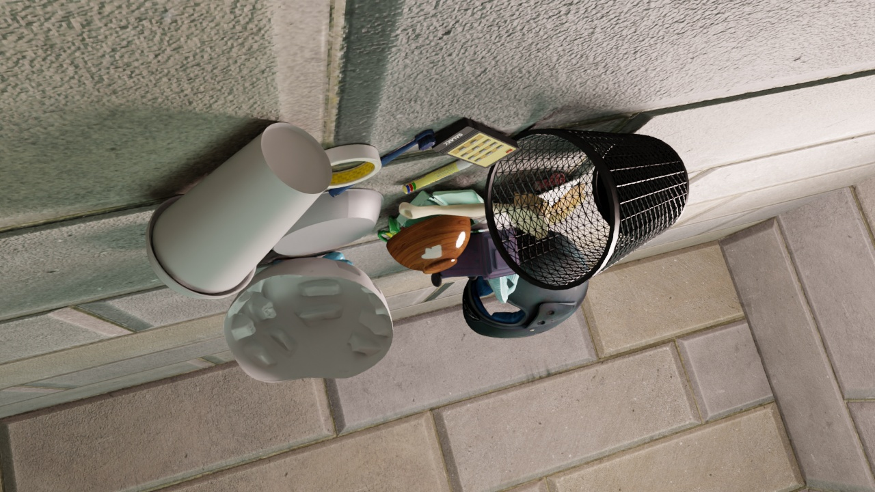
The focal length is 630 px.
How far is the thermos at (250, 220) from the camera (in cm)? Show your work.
Opposite edges: (159, 278), (326, 152)
Physical size across the line of sight ~ 22.5 cm
Size in pixels = sqrt((326 - 159)**2 + (278 - 152)**2) = 209 px
Depth = focal length * physical size / size in pixels = 630 * 22.5 / 209 = 67.8 cm
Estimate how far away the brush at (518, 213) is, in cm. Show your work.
Opposite edges: (400, 203), (548, 227)
Physical size across the line of sight ~ 23.0 cm
Size in pixels = sqrt((548 - 400)**2 + (227 - 203)**2) = 150 px
Depth = focal length * physical size / size in pixels = 630 * 23.0 / 150 = 96.6 cm
